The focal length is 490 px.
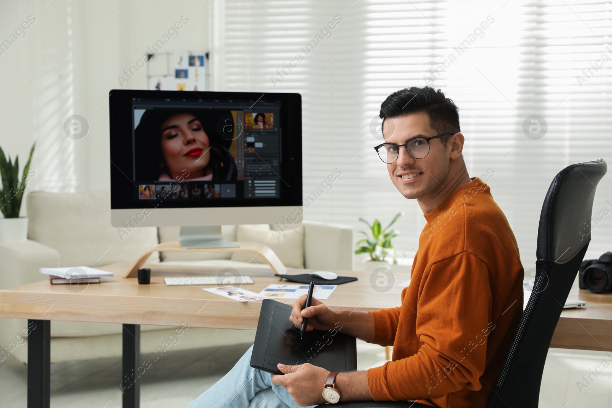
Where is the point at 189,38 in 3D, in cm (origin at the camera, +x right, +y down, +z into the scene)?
(-92, -131, 385)

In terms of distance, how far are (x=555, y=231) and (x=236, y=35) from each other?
3.46 metres

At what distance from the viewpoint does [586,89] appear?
3.40m

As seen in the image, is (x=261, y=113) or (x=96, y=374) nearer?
(x=261, y=113)

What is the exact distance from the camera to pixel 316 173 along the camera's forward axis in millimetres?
3805

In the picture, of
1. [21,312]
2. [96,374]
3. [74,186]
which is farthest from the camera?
[74,186]

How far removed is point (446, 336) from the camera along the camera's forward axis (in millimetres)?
908

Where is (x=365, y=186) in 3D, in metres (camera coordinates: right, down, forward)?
(0.45, -0.14, 3.74)

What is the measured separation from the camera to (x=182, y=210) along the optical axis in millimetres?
1824

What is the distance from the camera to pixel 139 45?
3.87 metres

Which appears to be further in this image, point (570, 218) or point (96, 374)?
point (96, 374)

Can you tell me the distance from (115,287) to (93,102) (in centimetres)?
265

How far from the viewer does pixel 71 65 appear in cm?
368

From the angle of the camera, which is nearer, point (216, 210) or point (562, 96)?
point (216, 210)

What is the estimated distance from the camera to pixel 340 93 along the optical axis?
375cm

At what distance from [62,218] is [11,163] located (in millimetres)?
439

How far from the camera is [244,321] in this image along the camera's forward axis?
143 centimetres

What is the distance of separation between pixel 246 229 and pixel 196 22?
5.77 ft

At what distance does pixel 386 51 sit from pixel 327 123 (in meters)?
0.70

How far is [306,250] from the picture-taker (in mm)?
3156

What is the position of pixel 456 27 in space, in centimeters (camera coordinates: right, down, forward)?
(111, -129, 356)

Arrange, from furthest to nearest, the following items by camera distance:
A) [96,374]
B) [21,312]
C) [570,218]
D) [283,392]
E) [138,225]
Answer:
[96,374] > [138,225] > [21,312] > [283,392] > [570,218]

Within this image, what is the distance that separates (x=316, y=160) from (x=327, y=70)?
70 centimetres
